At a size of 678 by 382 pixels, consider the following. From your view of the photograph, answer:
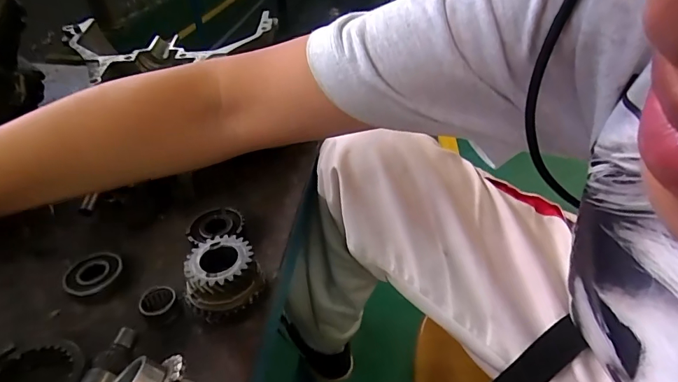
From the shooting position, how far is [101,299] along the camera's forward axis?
0.361 m

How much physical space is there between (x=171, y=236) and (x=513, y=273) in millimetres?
358

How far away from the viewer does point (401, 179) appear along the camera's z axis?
0.427 meters

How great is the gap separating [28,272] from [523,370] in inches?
18.92

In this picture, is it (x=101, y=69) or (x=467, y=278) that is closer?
(x=467, y=278)

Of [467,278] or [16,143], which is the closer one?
[16,143]

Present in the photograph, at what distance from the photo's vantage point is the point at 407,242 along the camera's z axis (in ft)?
1.436

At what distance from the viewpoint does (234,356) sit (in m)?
0.311

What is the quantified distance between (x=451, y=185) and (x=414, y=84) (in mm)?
234

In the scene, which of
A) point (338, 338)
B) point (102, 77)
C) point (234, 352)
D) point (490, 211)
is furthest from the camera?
point (338, 338)

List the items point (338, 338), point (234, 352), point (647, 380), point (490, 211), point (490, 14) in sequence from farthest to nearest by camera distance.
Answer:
point (338, 338)
point (490, 211)
point (234, 352)
point (647, 380)
point (490, 14)

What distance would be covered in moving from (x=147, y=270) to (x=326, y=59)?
27.4 centimetres

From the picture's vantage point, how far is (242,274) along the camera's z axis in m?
0.321

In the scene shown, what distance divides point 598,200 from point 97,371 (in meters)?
0.333

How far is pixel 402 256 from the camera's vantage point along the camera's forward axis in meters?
0.444

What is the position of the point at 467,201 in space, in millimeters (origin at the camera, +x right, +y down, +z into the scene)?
(142, 11, 446)

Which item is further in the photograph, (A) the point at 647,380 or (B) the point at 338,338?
(B) the point at 338,338

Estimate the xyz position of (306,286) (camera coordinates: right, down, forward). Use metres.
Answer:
(-0.048, 0.141, 0.600)

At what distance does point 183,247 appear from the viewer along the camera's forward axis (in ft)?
1.362

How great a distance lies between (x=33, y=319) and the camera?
13.75 inches

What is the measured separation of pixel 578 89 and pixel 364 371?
832 mm

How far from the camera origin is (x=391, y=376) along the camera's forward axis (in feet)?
3.018

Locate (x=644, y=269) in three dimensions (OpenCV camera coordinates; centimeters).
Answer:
(16.6, 4.3, 22.0)
